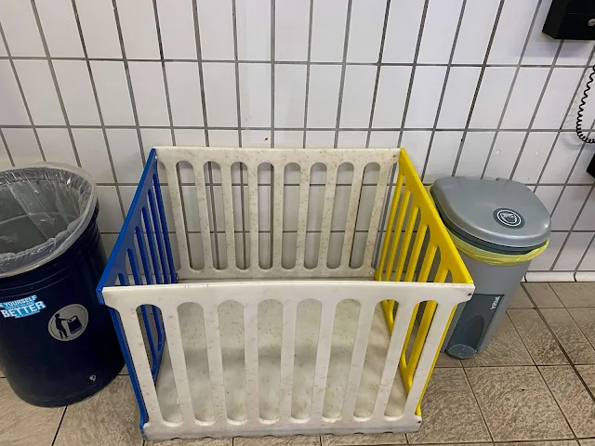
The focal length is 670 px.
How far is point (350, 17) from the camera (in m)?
2.01
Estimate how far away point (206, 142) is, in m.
2.21
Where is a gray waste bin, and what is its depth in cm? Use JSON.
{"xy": [488, 249], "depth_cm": 205.0}
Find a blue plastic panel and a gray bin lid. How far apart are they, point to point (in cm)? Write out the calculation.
Blue plastic panel: pixel (144, 266), depth ≈ 207.6 cm
Gray bin lid: pixel (492, 214), depth ≈ 209.9 cm
Gap across the image ≈ 109.7 cm
Depth gap = 209.9 - 207.6 = 2.3 cm
Total distance = √(gap across the image² + depth gap²) = √(109.7² + 2.3²) = 109.7 cm
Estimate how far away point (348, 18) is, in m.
2.01
